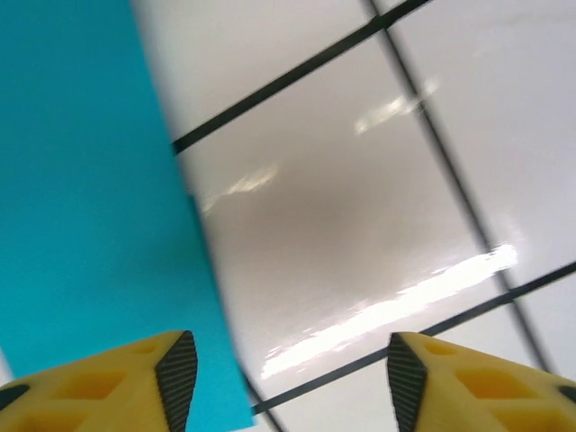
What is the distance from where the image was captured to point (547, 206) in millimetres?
115

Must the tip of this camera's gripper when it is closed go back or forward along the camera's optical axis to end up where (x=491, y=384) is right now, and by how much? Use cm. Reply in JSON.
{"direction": "back", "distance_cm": 2.4}

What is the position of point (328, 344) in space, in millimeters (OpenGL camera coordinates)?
(15, -47, -132)

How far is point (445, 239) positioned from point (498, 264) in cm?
2.0

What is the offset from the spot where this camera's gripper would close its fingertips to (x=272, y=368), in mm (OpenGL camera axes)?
(-7, -23, -42)

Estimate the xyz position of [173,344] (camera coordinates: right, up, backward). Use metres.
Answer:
(-0.026, -0.029, -0.081)

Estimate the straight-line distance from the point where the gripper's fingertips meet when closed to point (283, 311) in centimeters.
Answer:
3.6

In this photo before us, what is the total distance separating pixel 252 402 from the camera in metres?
0.140

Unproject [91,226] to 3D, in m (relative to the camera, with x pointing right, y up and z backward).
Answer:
(-0.070, -0.003, -0.127)

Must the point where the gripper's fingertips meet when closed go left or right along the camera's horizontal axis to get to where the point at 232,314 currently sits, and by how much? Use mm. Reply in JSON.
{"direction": "left", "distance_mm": 21}

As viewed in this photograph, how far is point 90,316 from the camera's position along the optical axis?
0.135 meters

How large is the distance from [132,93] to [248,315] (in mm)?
86

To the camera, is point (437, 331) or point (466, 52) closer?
point (466, 52)

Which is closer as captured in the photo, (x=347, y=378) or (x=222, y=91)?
(x=222, y=91)

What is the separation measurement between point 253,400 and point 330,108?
0.371 ft

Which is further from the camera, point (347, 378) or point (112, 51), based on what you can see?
point (347, 378)

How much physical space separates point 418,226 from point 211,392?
3.97 inches

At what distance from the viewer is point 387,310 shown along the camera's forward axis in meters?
0.127

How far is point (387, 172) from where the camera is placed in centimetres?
11.6

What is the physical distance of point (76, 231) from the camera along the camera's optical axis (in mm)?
127

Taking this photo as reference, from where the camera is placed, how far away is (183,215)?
0.405 feet

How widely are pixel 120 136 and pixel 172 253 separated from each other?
1.71 inches

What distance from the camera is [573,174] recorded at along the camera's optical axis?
0.112 metres

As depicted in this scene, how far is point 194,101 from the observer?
11.4cm
